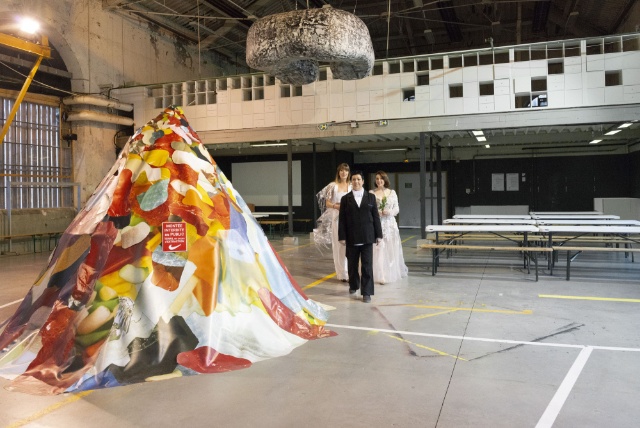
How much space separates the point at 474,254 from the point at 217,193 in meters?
8.08

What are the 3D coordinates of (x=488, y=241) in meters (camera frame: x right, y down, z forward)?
(4.49, 0.74, 12.64)

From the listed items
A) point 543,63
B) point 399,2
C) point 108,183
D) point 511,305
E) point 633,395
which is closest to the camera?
point 633,395

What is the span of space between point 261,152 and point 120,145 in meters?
5.36

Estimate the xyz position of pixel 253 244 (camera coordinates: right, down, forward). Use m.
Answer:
(-0.66, 0.30, 4.64)

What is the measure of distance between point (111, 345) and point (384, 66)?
10131mm

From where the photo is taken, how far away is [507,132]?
14039 millimetres

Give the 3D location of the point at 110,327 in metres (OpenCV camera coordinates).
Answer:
(-1.64, 0.89, 3.69)

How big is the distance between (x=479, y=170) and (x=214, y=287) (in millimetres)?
15395

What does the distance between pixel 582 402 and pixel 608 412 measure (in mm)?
176

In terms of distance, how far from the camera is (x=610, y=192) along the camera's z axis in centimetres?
1616

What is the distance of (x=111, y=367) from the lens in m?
3.53

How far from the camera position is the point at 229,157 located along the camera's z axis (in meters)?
19.4

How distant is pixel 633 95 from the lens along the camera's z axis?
10.3 meters

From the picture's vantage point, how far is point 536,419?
285cm

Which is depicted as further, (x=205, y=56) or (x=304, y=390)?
(x=205, y=56)

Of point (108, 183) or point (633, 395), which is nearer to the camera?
point (633, 395)

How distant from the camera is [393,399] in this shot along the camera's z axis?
317 centimetres

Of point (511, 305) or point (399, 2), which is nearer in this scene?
point (511, 305)

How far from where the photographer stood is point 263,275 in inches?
178

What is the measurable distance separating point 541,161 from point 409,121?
7.54 meters

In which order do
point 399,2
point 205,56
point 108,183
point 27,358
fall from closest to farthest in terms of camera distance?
point 27,358 < point 108,183 < point 399,2 < point 205,56

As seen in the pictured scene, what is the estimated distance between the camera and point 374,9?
679 inches
